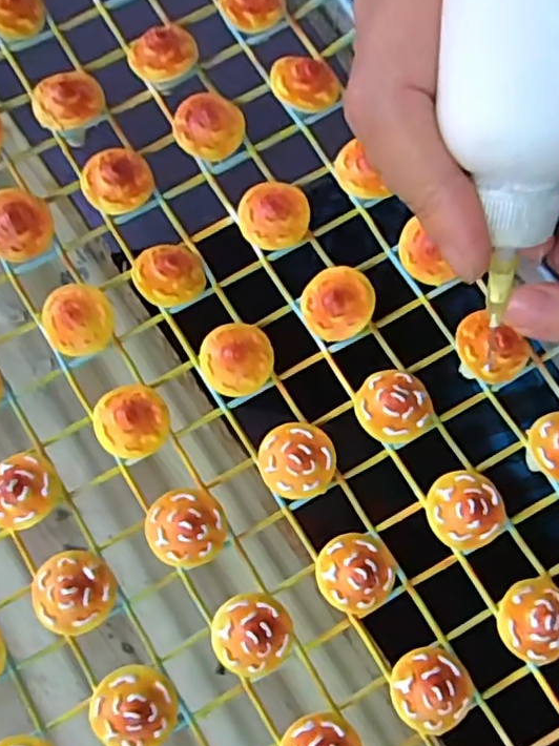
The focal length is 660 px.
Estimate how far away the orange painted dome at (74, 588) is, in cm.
16.6
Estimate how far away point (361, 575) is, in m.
0.164
